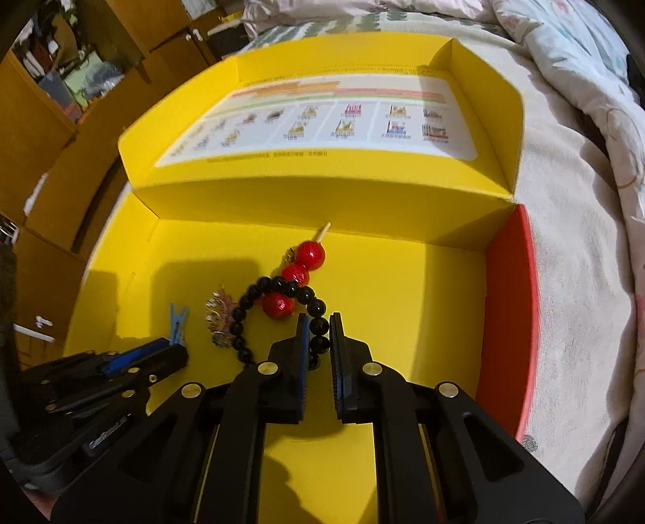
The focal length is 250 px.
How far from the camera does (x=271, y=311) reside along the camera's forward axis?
0.142 metres

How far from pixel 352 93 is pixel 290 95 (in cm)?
6.7

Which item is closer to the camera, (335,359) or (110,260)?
(335,359)

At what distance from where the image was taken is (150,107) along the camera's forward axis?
0.682 meters

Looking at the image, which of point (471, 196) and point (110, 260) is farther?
point (110, 260)

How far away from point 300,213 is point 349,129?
6.8 cm

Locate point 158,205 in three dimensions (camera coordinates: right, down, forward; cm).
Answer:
(-16.3, -5.5, 21.3)

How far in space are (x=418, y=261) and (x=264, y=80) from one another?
31.7cm

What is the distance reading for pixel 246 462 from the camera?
3.9 cm

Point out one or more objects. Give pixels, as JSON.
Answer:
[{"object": "flowery quilt", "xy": [572, 60]}]

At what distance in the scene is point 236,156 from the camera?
164mm

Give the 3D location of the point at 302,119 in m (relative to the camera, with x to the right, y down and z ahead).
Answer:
(-0.013, -0.109, 0.175)

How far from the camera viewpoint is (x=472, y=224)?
0.406 ft

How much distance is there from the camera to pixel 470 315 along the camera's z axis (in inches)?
4.96

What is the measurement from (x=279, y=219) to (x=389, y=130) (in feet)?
0.328

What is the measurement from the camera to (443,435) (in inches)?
1.91

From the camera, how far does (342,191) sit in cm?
13.8

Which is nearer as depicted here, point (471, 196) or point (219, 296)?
point (471, 196)
